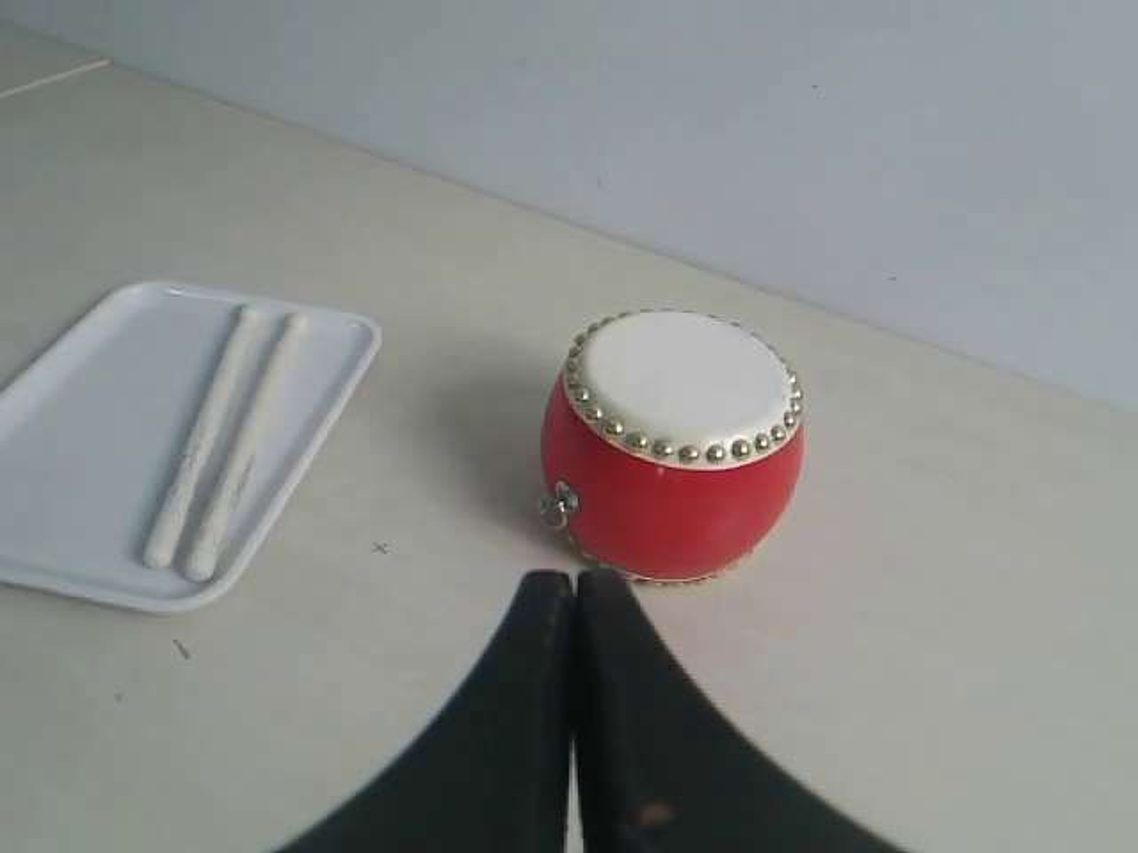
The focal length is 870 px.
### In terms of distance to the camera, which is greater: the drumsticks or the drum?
drumsticks

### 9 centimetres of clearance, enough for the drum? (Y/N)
N.

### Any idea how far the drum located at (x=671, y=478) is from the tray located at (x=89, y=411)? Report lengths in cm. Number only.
35.7

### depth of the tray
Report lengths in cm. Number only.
52.9

